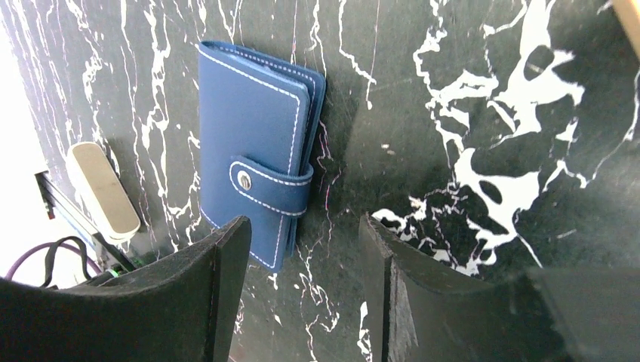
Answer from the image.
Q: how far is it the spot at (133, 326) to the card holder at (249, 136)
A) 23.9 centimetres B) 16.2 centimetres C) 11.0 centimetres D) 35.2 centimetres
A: C) 11.0 centimetres
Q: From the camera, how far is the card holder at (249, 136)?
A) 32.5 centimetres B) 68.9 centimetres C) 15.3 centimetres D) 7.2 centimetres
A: C) 15.3 centimetres
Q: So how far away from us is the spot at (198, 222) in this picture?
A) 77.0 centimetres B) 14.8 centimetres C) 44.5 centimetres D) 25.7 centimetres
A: D) 25.7 centimetres
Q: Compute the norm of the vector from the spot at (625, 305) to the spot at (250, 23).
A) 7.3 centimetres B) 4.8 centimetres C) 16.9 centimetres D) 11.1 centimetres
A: C) 16.9 centimetres
